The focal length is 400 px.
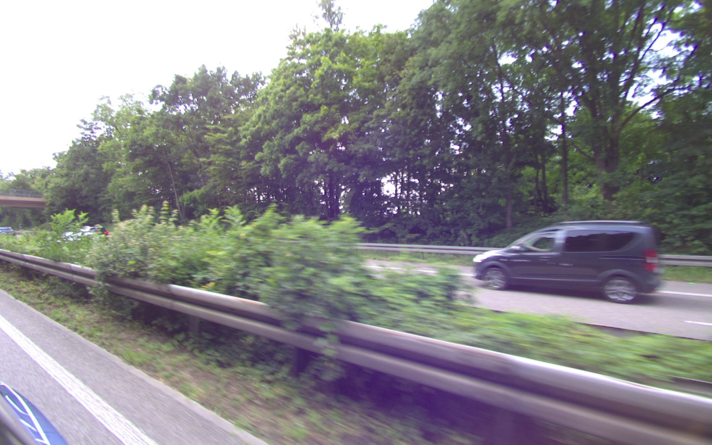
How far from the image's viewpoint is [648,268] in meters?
8.65

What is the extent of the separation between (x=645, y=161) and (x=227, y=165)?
28.2 metres

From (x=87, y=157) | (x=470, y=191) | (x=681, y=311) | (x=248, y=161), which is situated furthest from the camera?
(x=87, y=157)

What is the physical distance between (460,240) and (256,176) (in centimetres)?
1569

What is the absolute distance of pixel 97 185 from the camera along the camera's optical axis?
5583cm

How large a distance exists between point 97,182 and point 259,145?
39.4m

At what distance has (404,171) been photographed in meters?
22.7

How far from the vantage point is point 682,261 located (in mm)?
8296

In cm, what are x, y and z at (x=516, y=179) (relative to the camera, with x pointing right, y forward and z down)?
(845, 2115, -222)

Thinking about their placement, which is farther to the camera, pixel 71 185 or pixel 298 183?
pixel 71 185

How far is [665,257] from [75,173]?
229ft

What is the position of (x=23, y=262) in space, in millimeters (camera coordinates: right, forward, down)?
(-8533, 10111, 1005)

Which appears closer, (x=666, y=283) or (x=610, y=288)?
(x=666, y=283)

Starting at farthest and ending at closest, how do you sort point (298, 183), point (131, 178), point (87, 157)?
point (87, 157), point (131, 178), point (298, 183)

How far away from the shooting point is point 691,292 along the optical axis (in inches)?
321

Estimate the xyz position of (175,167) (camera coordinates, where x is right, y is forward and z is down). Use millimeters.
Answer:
(-19660, 42932, -5844)

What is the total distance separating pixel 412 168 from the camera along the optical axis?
2335cm

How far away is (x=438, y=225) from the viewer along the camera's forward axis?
23720mm

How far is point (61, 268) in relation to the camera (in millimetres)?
7573

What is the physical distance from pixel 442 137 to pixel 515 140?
4.69 metres

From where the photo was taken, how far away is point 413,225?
73.8 ft

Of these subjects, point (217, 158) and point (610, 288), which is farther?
point (217, 158)

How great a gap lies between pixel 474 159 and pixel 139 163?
40681 millimetres
